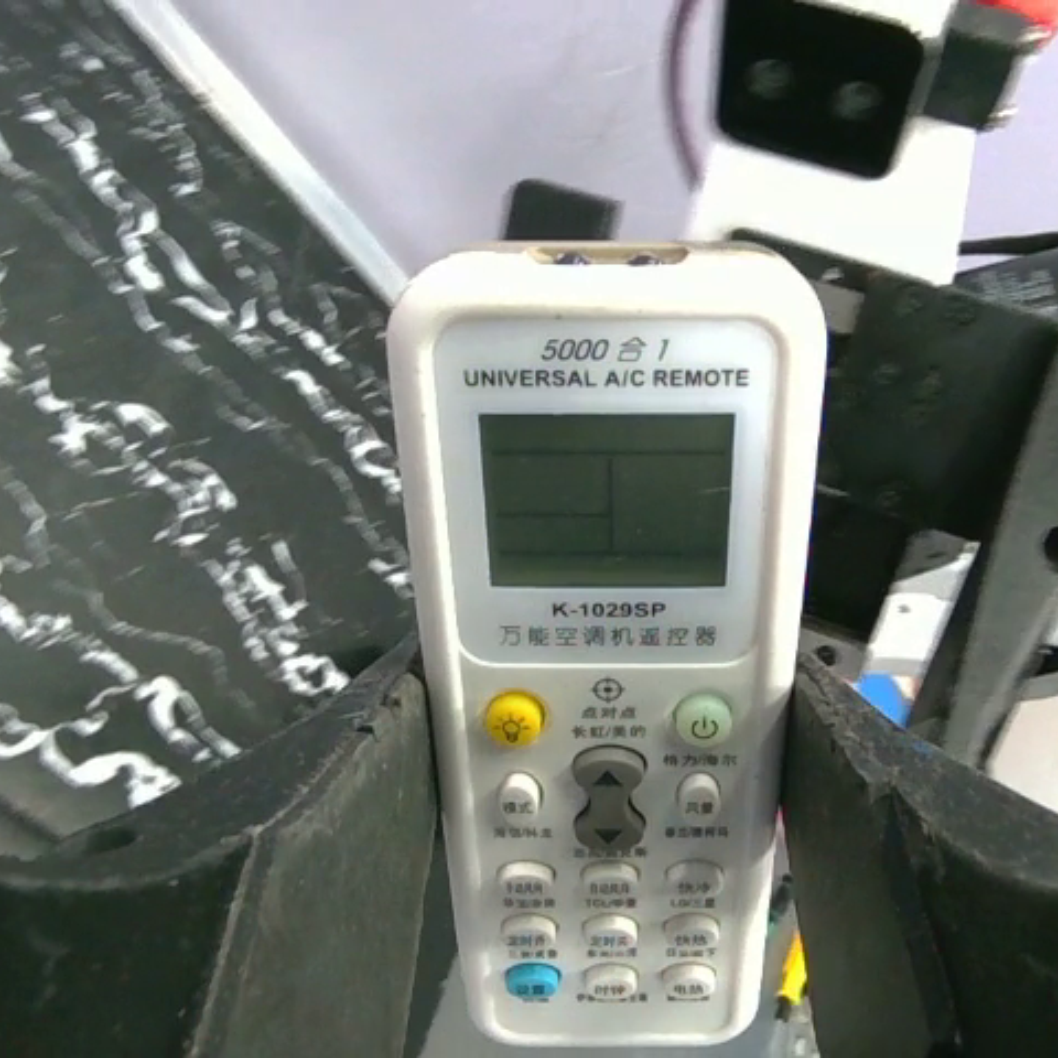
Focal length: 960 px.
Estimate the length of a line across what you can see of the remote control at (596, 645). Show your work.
True span ≈ 4.8 cm
Opposite edges: (424, 645), (796, 645)
Span in the image = 796 − 424 = 372 px
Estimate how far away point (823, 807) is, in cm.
11.0
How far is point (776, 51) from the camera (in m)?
0.19
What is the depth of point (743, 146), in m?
0.21
